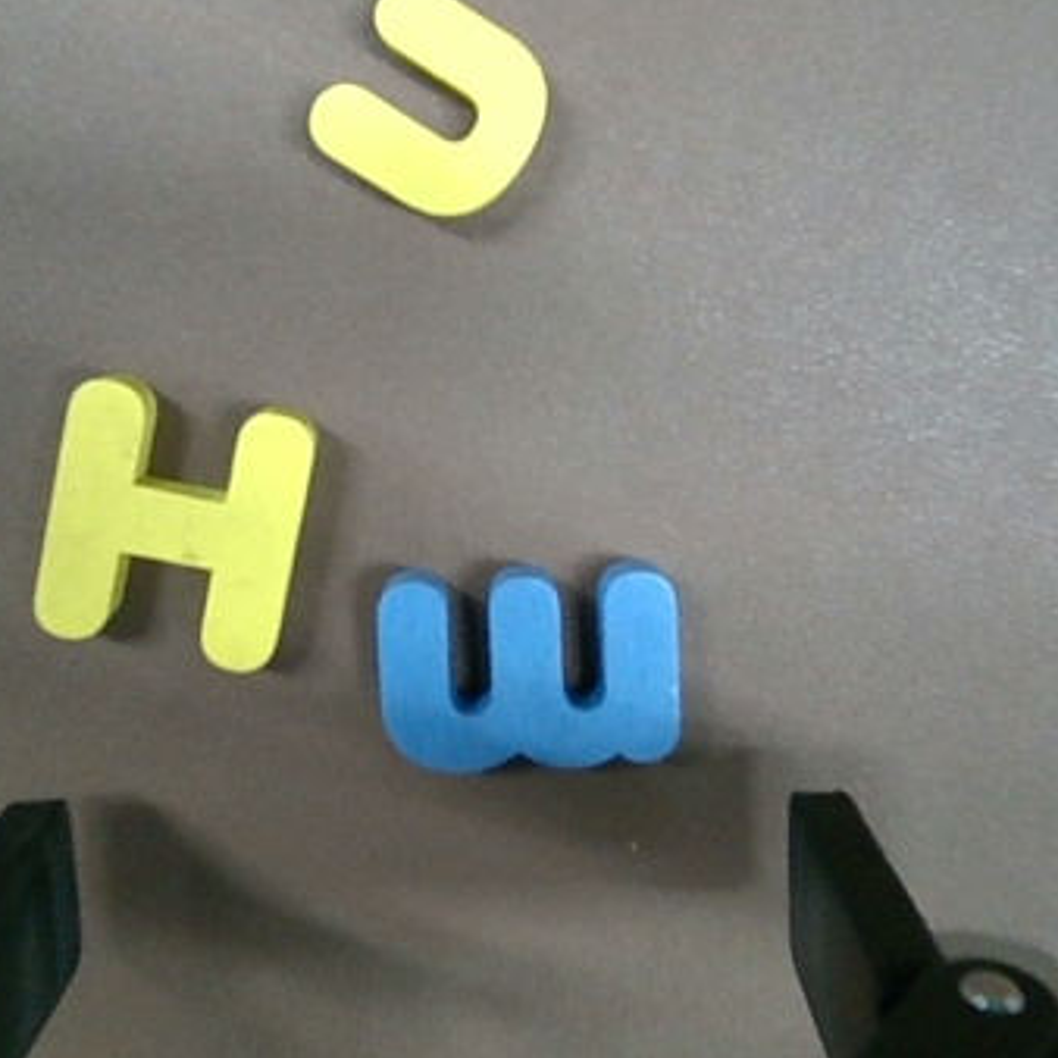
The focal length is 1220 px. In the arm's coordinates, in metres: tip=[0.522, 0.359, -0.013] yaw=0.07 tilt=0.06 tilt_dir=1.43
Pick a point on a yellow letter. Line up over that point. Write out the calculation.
Yellow letter: pixel (114, 514)
Spot straight below the gripper: (434, 812)
Error right in the picture ~ -0.036 m
Error up in the picture ~ 0.045 m
Picture right, in the arm's axes = (cos(yaw), sin(yaw)) = (cos(0.07), sin(0.07)) = (0.998, 0.070)
Picture up, in the arm's axes = (-sin(yaw), cos(yaw)) = (-0.070, 0.998)
Move = error right * picture right + error up * picture up = -0.036 * (0.998, 0.070) + 0.045 * (-0.070, 0.998) = (-0.039, 0.042) m
Target = tip + move = (0.522, 0.359) + (-0.039, 0.042) = (0.483, 0.401) m
Distance to move = sqrt((-0.039)**2 + 0.042**2) = 0.057 m
Lined up before the move (within 0.02 m)? 0.057 >= 0.02, so no
